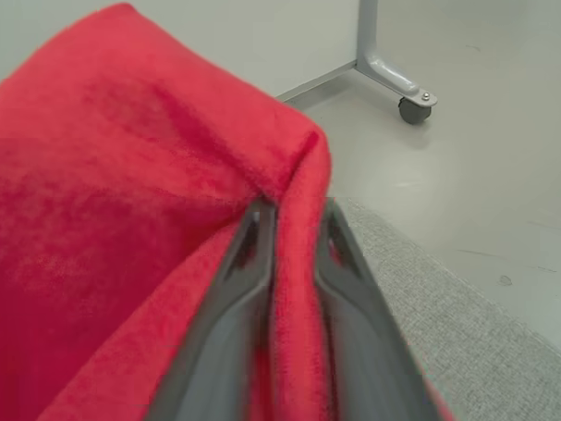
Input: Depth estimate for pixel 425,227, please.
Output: That's 670 mm.
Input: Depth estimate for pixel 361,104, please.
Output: That's 872 mm.
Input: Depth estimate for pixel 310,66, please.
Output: That's 882 mm.
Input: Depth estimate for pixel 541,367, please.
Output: That's 235 mm.
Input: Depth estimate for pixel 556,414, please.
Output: That's 219 mm.
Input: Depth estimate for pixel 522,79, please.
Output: That's 866 mm.
